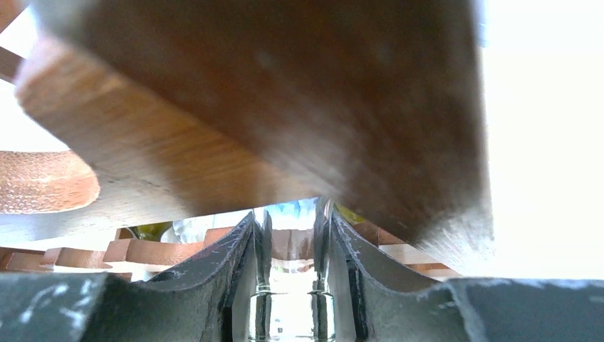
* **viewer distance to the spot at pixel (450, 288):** 0.034 metres
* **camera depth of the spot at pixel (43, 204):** 0.066 metres
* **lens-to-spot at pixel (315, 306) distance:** 0.125 metres
